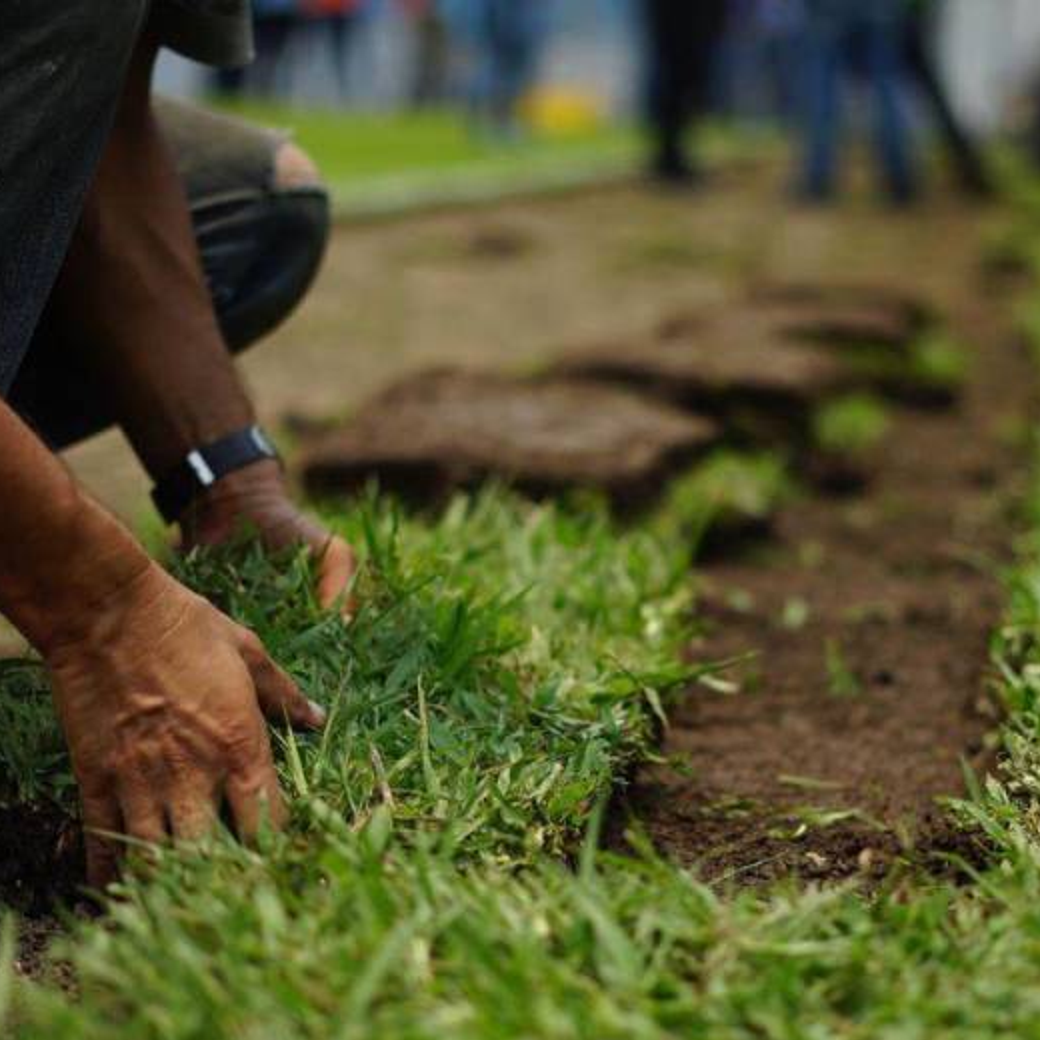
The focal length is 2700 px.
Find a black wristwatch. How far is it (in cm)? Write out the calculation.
Position in the image: (209, 471)
Edge pixels: (153, 505), (265, 435)
Size in pixels = sqrt((265 - 153)^2 + (505 - 435)^2) = 132 px
True size: about 7.8 cm
Depth = focal length * true size / size in pixels = 2700 * 7.8 / 132 = 159.5 cm
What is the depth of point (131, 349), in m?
1.560
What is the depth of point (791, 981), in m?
1.218
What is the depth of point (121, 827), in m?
1.323
